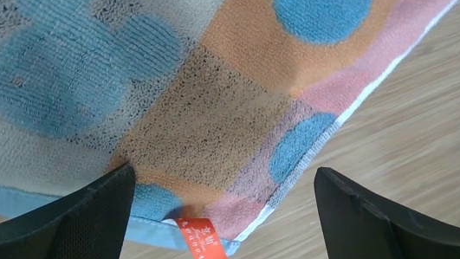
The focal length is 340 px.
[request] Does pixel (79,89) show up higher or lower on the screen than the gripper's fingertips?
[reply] Higher
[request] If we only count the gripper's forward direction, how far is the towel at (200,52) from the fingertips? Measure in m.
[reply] 0.027
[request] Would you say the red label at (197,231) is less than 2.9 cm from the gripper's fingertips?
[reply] No
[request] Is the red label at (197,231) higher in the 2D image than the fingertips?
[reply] No
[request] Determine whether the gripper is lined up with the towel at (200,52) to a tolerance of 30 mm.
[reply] No
